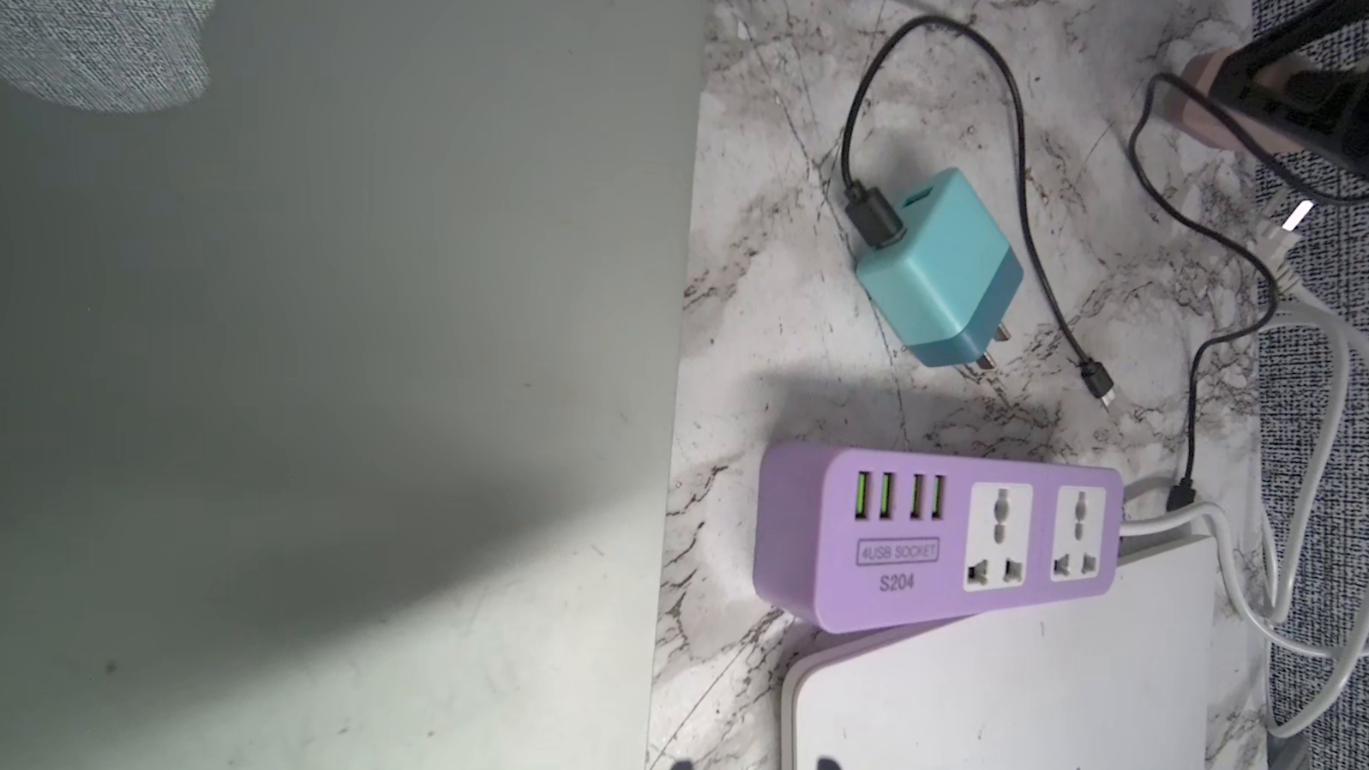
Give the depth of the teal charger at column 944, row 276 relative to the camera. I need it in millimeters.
177 millimeters.

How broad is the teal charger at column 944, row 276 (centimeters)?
4.4 centimeters.

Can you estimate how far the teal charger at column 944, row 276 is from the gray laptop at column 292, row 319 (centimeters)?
16.4 centimeters.

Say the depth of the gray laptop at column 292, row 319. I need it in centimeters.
10.4 centimeters.

